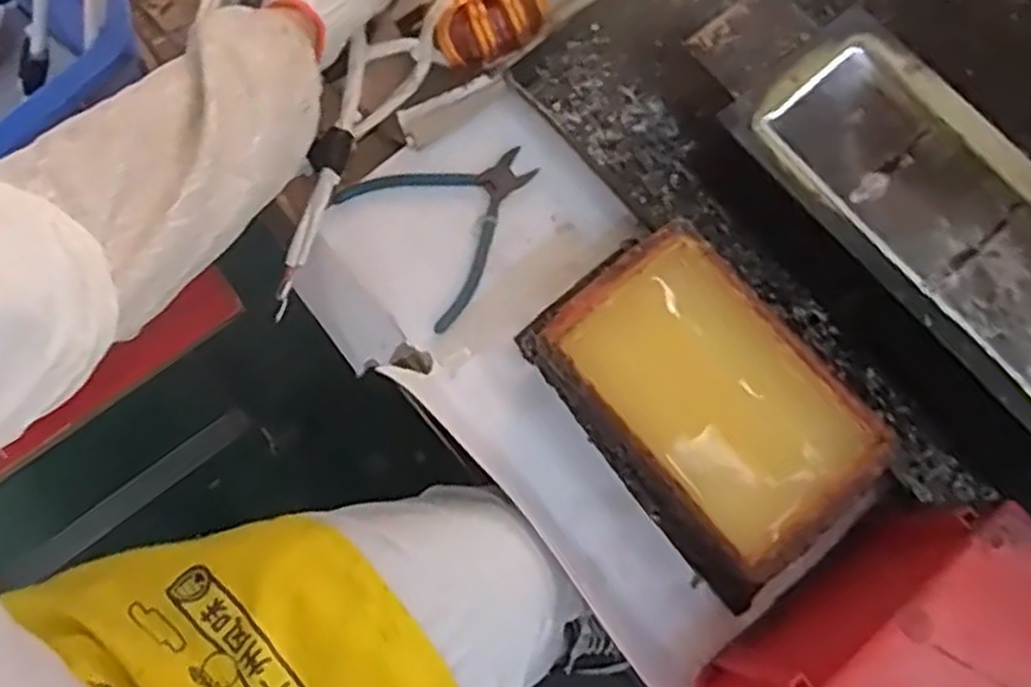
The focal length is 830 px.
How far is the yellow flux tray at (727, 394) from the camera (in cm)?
54.5
